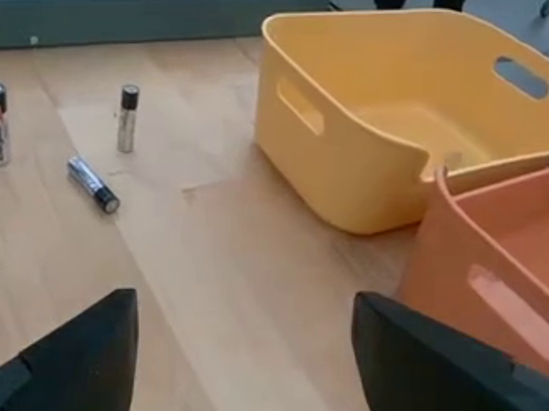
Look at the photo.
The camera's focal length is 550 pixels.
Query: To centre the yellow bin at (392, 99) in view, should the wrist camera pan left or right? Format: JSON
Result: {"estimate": "right"}
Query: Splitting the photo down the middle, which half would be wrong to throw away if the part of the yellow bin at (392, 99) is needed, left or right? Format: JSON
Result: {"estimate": "right"}
